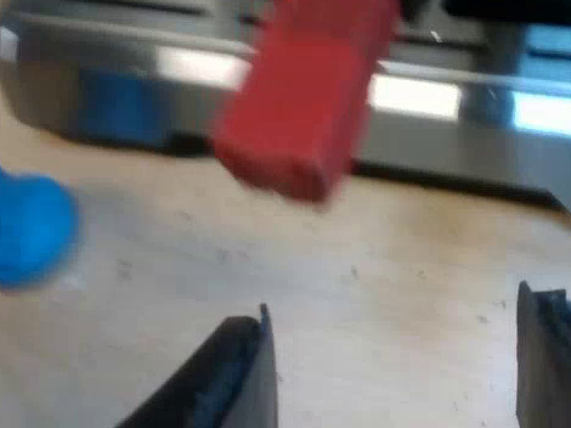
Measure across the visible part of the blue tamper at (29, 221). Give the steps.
Real span ≈ 4.4 cm
Edge pixels: (29, 174), (29, 283)
Apparent span = 283 - 174 = 109 px
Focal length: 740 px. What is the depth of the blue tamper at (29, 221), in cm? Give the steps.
Depth = focal length × real span / apparent span = 740 × 4.4 / 109 = 29.9 cm
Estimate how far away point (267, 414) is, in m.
0.119
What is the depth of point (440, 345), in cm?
26.8
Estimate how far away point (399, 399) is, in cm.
26.0
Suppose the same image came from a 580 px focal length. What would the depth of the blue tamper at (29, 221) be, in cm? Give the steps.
Depth = focal length × real span / apparent span = 580 × 4.4 / 109 = 23.4 cm
